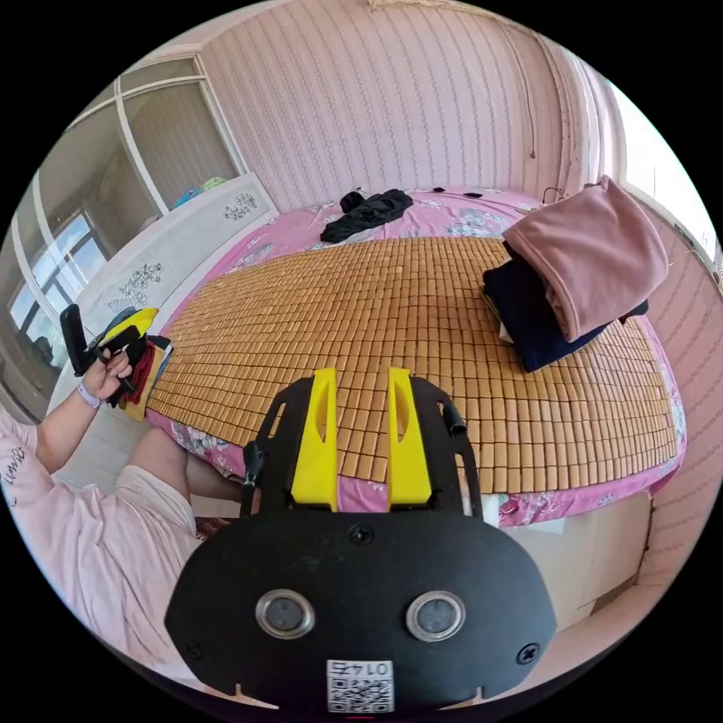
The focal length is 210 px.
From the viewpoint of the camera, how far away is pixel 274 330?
59.0cm

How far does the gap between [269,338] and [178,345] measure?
58.1 cm

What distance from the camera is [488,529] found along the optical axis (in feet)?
0.138

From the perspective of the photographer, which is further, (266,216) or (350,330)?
(266,216)

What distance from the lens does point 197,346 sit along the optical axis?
0.665 meters

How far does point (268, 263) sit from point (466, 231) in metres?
0.941

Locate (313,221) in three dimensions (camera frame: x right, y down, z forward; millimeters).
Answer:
(-329, -1004, 1217)

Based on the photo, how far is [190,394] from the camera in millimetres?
524

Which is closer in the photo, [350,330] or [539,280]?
[539,280]

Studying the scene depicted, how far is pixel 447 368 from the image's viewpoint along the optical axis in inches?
15.47

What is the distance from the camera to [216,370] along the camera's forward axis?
54.9cm

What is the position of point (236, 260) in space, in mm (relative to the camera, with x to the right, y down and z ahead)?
(-844, -727, 1165)

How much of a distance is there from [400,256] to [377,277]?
0.470ft

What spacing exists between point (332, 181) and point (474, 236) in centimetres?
141.7

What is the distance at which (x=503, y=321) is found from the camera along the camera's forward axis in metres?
0.377

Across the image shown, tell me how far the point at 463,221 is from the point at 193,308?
56.34 inches

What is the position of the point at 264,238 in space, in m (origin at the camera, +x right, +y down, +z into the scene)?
(-0.714, -0.956, 1.288)

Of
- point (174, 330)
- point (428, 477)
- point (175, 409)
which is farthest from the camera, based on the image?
point (174, 330)

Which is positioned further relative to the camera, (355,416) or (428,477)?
(355,416)

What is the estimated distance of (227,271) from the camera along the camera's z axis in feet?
3.546

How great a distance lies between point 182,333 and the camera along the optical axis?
78.5 centimetres

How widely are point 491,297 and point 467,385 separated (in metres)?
0.241

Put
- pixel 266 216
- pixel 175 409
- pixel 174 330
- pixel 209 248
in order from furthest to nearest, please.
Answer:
1. pixel 266 216
2. pixel 209 248
3. pixel 174 330
4. pixel 175 409
